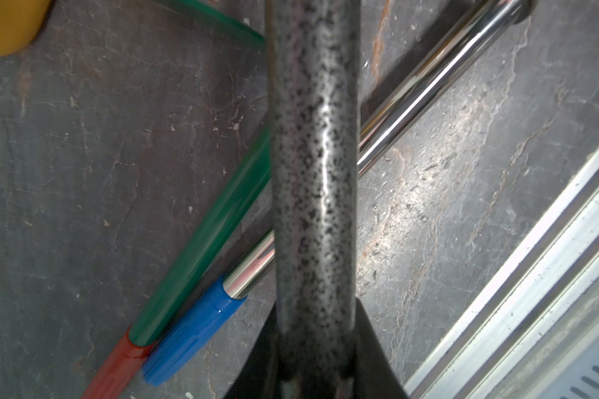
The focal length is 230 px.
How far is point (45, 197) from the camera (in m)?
0.192
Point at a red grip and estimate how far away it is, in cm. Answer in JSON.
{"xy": [125, 360], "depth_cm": 18.9}
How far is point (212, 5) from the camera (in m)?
0.155
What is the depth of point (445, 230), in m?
0.170
